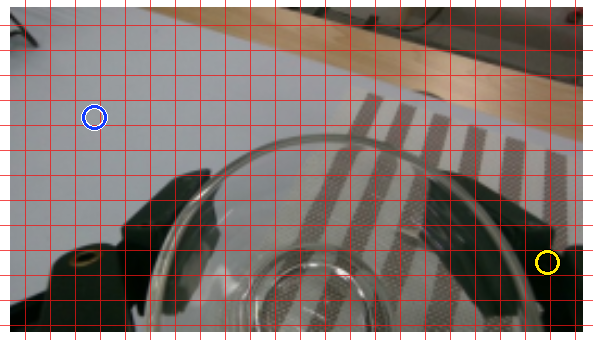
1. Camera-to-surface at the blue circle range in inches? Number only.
7.7
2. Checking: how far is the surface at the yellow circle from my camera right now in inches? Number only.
2.5
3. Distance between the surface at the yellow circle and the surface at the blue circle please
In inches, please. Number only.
9.4
